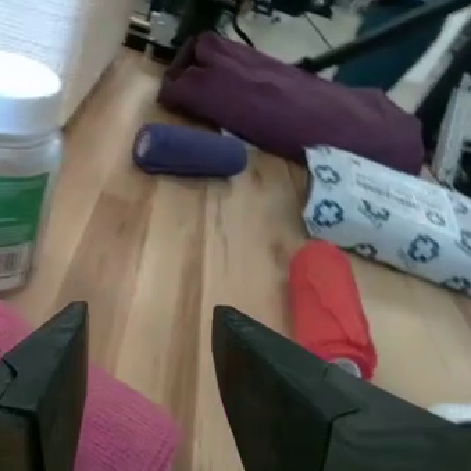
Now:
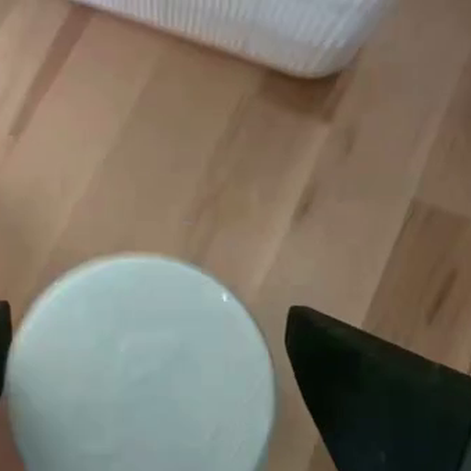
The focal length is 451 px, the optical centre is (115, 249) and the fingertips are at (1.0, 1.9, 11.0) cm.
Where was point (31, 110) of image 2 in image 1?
out of view
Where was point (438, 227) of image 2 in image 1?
[115, 202]
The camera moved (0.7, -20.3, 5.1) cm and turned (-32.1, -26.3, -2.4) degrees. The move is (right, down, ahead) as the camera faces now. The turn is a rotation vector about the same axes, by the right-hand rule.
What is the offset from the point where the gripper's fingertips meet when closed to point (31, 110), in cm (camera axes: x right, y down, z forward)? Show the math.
Same point in image 1: out of view, so can't triangulate
Estimated depth ≈ 23.5 cm
Right of the camera = (x - centre x) · depth / focal length = (31 - 115) · 23.5 / 451 = -4.4 cm
Down from the camera = (y - centre y) · depth / focal length = (110 - 249) · 23.5 / 451 = -7.2 cm
From the fingertips = (right, down, depth) - fingertips = (-4.4, -7.2, 23.5) - (1.0, 1.9, 11.0) = (-5.4, -9.1, 12.5) cm
Would closing now pinch that exact spot? no
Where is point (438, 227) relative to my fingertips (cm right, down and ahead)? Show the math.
Same point in image 1: (115, 202)
Lens distortion: small
With the camera's turn undone = (115, 202) rotated by (32.1, 26.3, 2.4) degrees = (389, -135)
Disparity in y = -135 - 227 = -362 px
Pixels from centre = -135 - 249 = -384 px
Depth = (focal length · move down - pixels from centre · move ahead) / disparity = (451 · (-20.3) - (-384) · 5.1) / (-362) = (-9155.3 - (-1958.4)) / (-362) = -7196.9 / (-362) = 19.9 cm
Right of the camera ≈ 14.4 cm
Down from the camera ≈ -1.0 cm
From the fingertips = (right, down, depth) - fingertips = (14.4, -1.0, 19.9) - (1.0, 1.9, 11.0) = (13.4, -2.9, 8.9) cm
Would closing now pinch that exact spot? no
